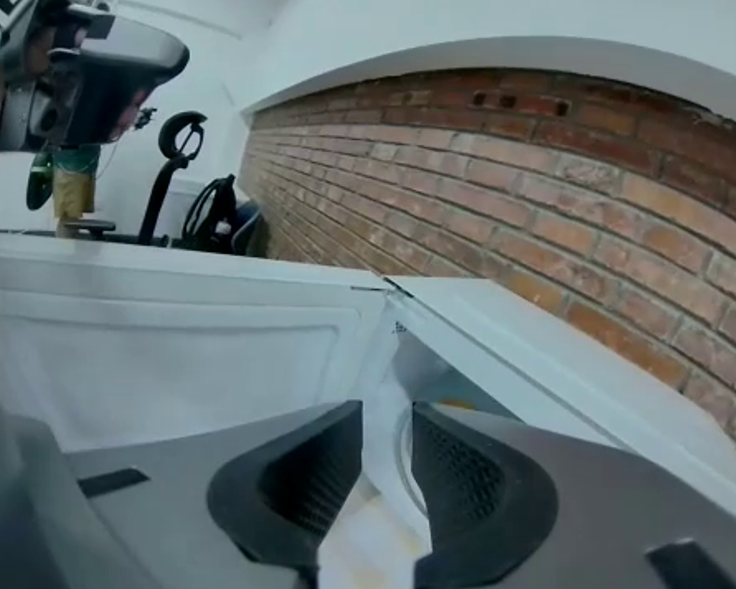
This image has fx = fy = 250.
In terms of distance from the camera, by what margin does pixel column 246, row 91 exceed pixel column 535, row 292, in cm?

131 centimeters

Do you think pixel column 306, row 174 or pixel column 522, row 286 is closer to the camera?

pixel column 522, row 286

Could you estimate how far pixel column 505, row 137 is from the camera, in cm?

41 centimeters

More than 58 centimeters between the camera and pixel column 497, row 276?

no

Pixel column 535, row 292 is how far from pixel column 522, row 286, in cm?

3 centimeters

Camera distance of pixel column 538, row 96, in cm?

35 centimeters

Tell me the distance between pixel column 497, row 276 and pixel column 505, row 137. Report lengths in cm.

30 centimeters

